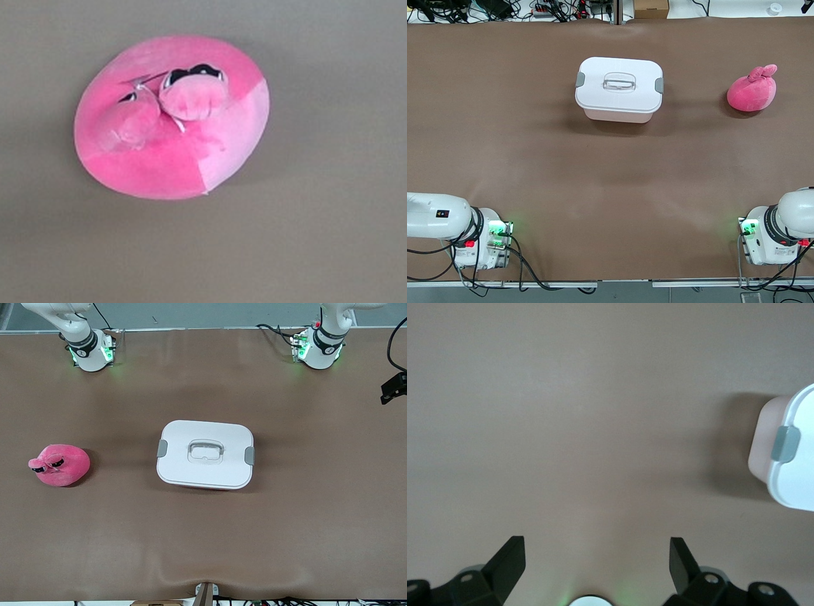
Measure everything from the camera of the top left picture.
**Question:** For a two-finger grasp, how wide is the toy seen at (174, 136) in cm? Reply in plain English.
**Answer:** About 17.9 cm, judging by the image.

